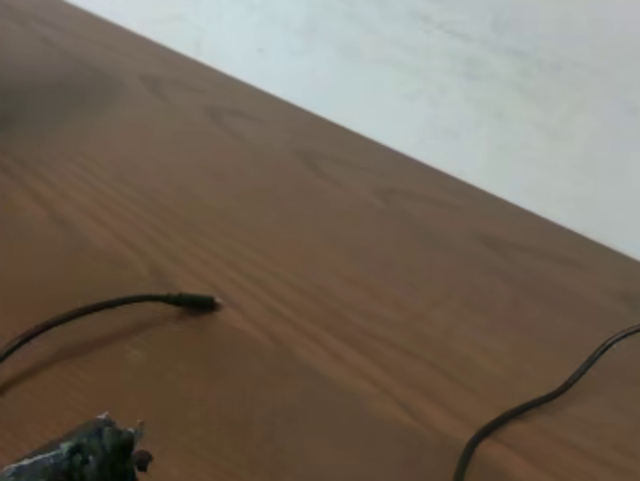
Would you say the point at (52, 385) is behind the point at (546, 80), depth-wise, from the camera's view? Answer in JSON.
Answer:
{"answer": false}
Is it the point at (19, 13) or the point at (553, 262) that's closer to the camera? Answer in JSON.
Answer:
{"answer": "point at (553, 262)"}
How far is the point at (232, 184) located from the point at (281, 97)? I need it in millimeters. Answer in JSON.
Answer:
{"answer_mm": 228}
What depth does the camera see the point at (232, 184) at? I need it in millimeters. Answer in JSON.
Answer:
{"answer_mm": 517}
Judging from the image, how far is the point at (19, 13) from the point at (553, 262)? I need it in millimeters. Answer in JSON.
Answer:
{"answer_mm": 664}
Tell me how far into the scene the point at (99, 273) sits, measured from the camera. I need it in millimeters. Answer in JSON.
Answer:
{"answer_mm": 390}
Find the depth of the point at (281, 97). I need it in millimeters. Answer in JSON.
Answer:
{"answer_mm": 710}
